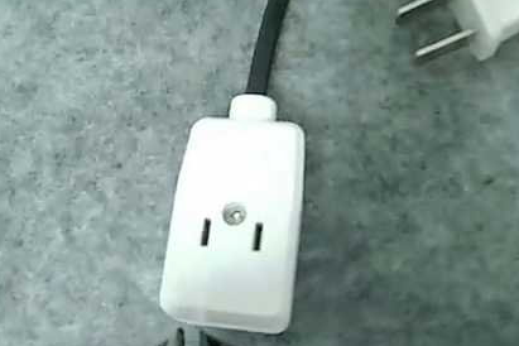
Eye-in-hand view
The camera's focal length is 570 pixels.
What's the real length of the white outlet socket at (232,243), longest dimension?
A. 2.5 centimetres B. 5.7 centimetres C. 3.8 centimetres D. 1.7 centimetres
B
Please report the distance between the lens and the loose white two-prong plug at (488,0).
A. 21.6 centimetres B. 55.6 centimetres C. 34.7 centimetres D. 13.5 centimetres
D
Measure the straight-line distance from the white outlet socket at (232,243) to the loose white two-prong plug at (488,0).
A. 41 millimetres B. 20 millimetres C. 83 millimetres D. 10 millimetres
C
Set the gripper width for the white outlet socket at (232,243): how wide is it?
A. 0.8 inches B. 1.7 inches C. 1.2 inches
C
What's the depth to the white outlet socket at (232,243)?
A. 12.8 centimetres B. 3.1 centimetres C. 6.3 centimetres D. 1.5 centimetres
A
